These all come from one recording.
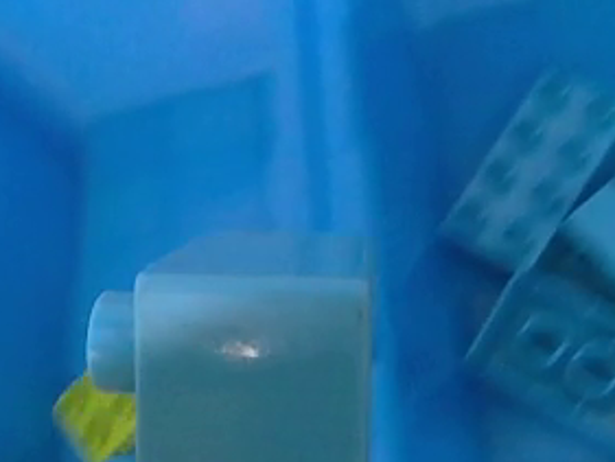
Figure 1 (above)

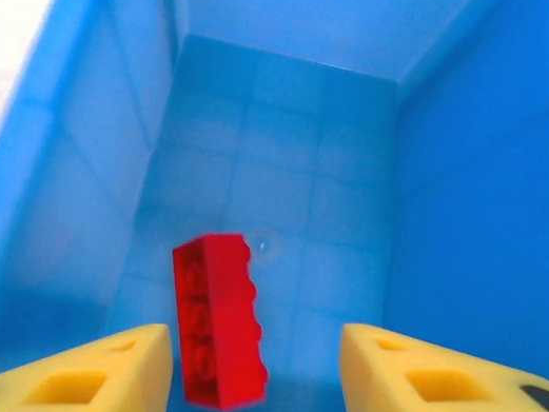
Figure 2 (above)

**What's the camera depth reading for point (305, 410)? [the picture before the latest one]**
6.6 cm

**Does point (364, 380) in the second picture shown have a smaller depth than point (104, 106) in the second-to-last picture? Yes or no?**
yes

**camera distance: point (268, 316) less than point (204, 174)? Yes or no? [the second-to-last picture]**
yes

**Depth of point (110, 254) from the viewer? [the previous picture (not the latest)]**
34.6 cm

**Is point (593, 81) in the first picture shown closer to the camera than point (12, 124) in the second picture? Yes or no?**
no

